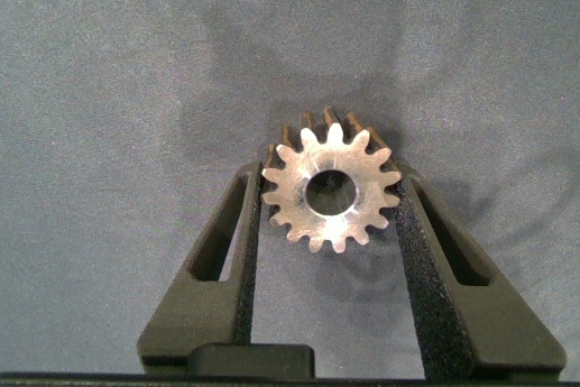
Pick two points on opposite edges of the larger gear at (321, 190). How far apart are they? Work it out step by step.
Real span ≈ 3.8 cm
Endpoints: (288, 224), (376, 136)
Apparent span = sqrt((376 - 288)^2 + (224 - 136)^2) = 124 px
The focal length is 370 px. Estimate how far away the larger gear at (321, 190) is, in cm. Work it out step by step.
Depth = focal length * real span / apparent span = 370 * 3.8 / 124 = 11.3 cm
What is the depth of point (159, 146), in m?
0.132
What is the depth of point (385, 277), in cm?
15.5
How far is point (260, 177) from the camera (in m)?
0.116
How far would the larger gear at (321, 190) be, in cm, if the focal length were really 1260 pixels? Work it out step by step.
Depth = focal length * real span / apparent span = 1260 * 3.8 / 124 = 38.6 cm
